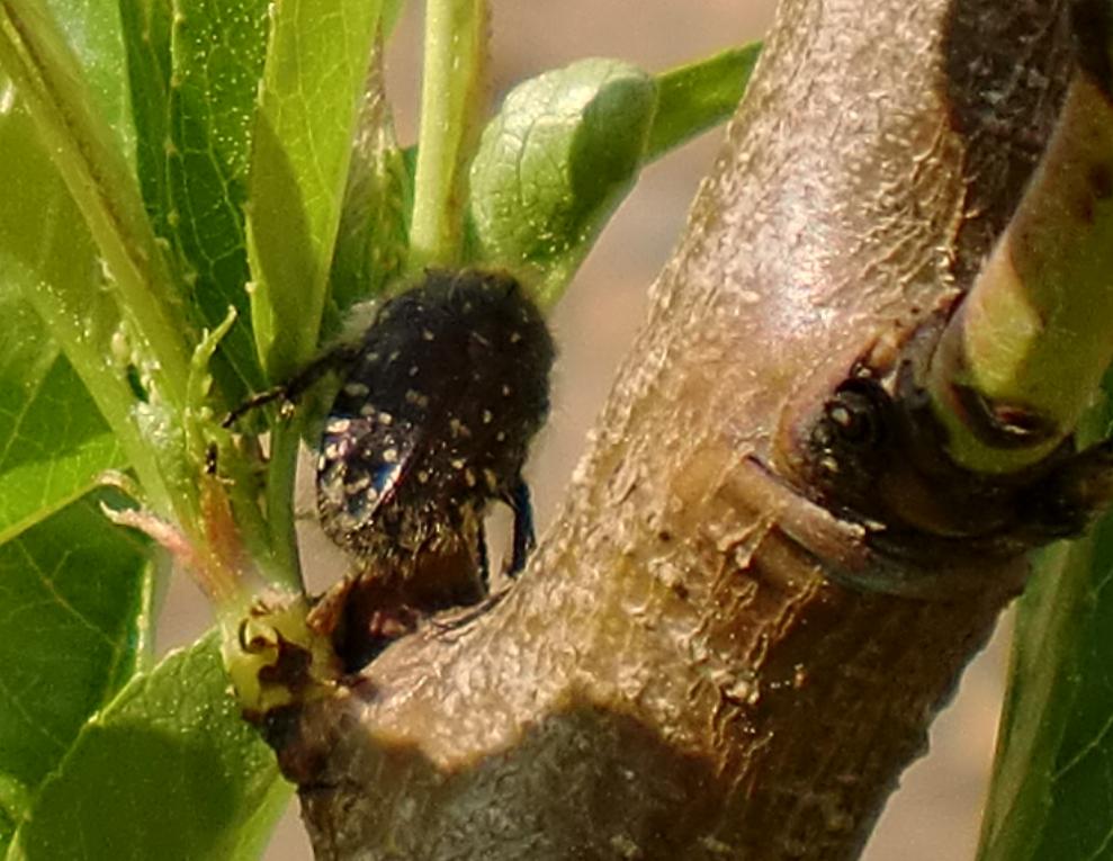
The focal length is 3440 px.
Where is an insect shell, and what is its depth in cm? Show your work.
Location: (436, 423)
Endpoints: (382, 572), (492, 272)
Apparent span = sqrt((492 - 382)^2 + (572 - 272)^2) = 320 px
True span: about 1.1 cm
Distance = focal length * true span / apparent span = 3440 * 1.1 / 320 = 11.8 cm
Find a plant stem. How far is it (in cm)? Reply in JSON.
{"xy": [283, 502], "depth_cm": 9.9}
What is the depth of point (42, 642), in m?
0.112
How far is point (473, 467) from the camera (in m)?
0.111
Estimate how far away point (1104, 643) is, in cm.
9.9
